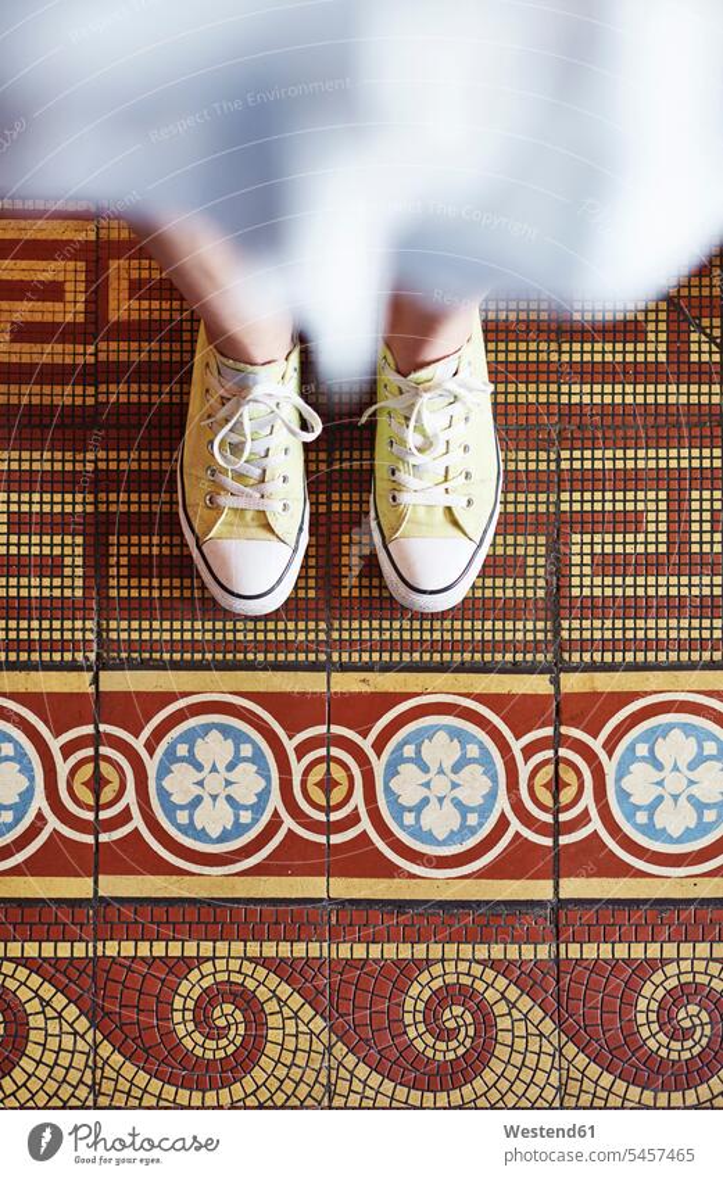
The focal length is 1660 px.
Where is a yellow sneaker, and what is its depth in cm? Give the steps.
Pixel: (436, 476)
Edge pixels: (428, 612), (475, 312)
Apparent size = √((475 - 428)² + (612 - 312)²) = 304 px
Real size ≈ 25.3 cm
Depth = focal length × real size / apparent size = 1660 × 25.3 / 304 = 138.2 cm
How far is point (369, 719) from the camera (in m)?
1.434
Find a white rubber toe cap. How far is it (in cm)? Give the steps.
Pixel: (247, 565)
Edge pixels: (206, 559), (286, 568)
Apparent size = √((286 - 206)² + (568 - 559)²) = 81 px
Real size ≈ 6.7 cm
Depth = focal length × real size / apparent size = 1660 × 6.7 / 81 = 137.3 cm
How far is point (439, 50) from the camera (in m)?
1.297
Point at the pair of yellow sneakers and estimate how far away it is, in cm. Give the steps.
Pixel: (405, 479)
Edge pixels: (178, 482), (500, 471)
Apparent size = √((500 - 178)² + (482 - 471)²) = 322 px
Real size ≈ 26.9 cm
Depth = focal length × real size / apparent size = 1660 × 26.9 / 322 = 138.7 cm
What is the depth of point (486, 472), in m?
1.404
